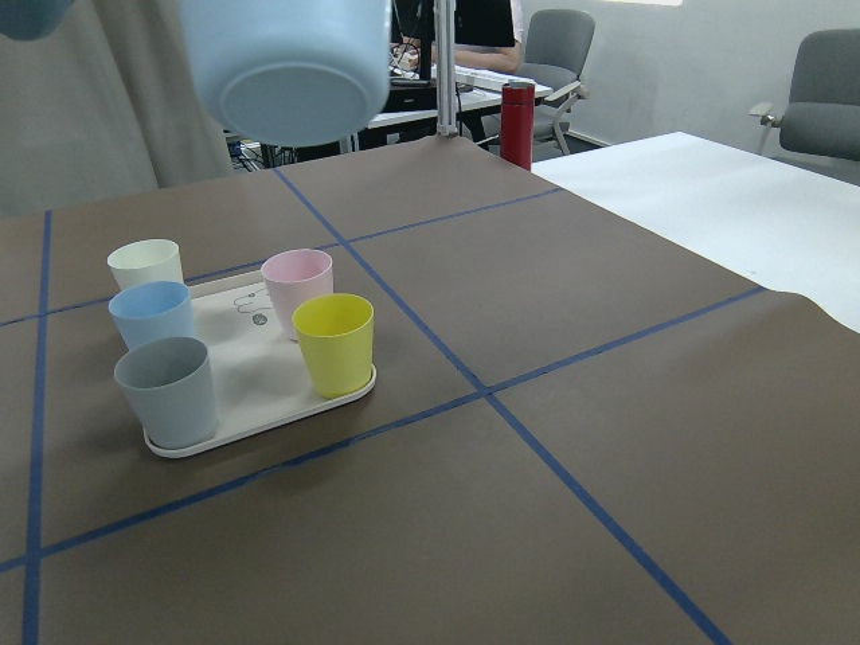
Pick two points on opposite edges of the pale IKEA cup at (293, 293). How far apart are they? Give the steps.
Actual size ≈ 6.9 cm
Endpoints: (271, 302), (332, 280)
Apparent size = √((332 − 271)² + (302 − 280)²) = 65 px
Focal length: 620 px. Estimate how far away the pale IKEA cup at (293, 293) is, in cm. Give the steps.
Depth = focal length × actual size ÷ apparent size = 620 × 6.9 ÷ 65 = 65.8 cm
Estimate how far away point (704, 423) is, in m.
0.560
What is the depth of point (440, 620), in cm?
41.2
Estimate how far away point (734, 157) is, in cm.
146.7
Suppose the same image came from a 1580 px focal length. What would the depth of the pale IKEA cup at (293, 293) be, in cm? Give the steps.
Depth = focal length × actual size ÷ apparent size = 1580 × 6.9 ÷ 65 = 167.7 cm
